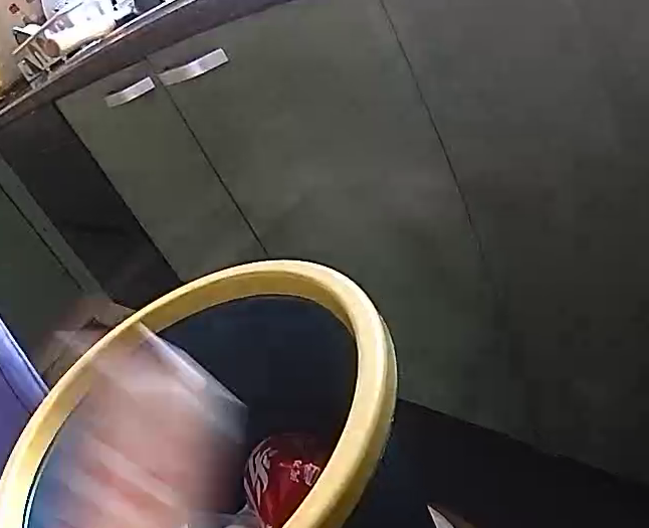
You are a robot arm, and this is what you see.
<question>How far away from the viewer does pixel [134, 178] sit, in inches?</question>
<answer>Its depth is about 43.9 inches.</answer>
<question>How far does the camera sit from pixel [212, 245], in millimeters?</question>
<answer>1100 millimeters or so.</answer>
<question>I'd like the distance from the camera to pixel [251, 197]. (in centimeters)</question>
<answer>It's about 88.5 centimeters away.</answer>
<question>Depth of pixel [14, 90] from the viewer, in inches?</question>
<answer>Maybe 81.2 inches.</answer>
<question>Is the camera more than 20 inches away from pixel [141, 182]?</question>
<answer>yes</answer>
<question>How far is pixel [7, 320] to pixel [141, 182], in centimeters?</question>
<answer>roughly 110.6 centimeters</answer>
